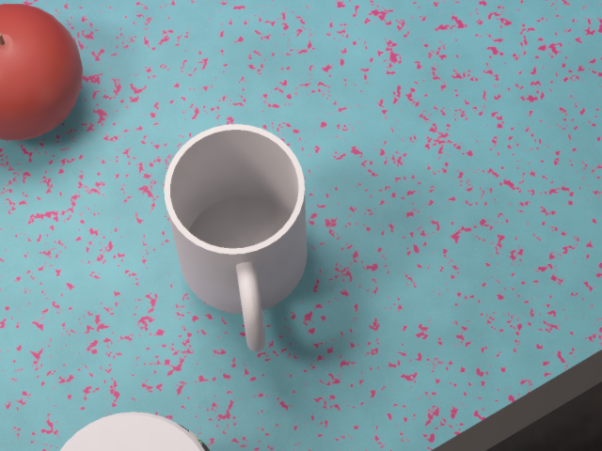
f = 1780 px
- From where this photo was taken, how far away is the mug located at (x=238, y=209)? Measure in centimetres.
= 99.6
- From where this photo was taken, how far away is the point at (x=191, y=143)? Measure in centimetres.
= 91.2
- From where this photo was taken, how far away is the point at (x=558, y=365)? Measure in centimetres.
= 96.4
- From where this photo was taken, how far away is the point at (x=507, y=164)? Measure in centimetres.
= 100.7
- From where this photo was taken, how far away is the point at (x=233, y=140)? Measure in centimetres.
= 92.7
